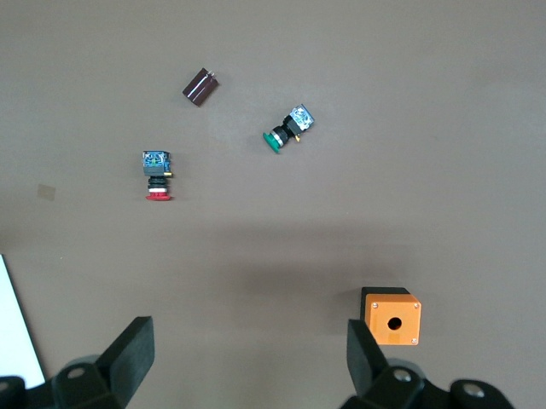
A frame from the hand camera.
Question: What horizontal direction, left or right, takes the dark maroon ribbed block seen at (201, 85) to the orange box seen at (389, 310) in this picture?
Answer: Right

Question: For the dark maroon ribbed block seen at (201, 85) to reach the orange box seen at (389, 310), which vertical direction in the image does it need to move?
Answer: Down

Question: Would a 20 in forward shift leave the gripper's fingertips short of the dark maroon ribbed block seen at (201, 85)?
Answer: Nope

